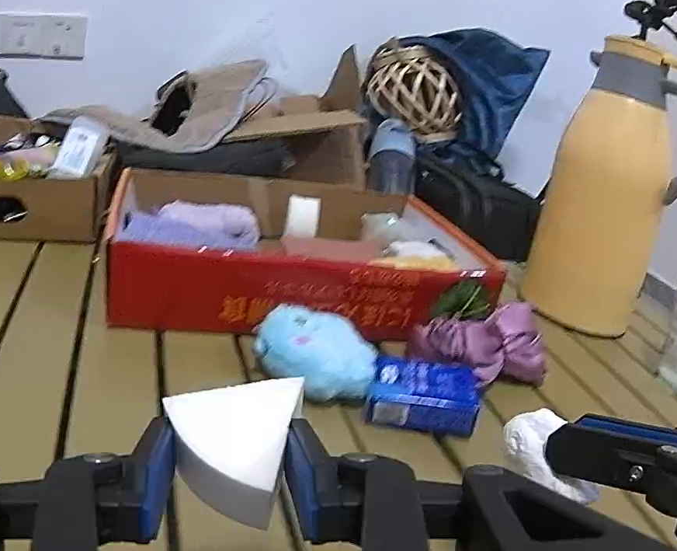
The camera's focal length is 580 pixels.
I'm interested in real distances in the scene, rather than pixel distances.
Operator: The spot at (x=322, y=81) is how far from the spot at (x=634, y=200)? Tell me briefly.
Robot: Close to 79.4 centimeters.
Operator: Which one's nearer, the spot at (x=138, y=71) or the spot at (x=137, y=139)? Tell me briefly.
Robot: I'd say the spot at (x=137, y=139).
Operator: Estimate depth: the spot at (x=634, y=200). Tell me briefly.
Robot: The depth is 54.0 centimeters.
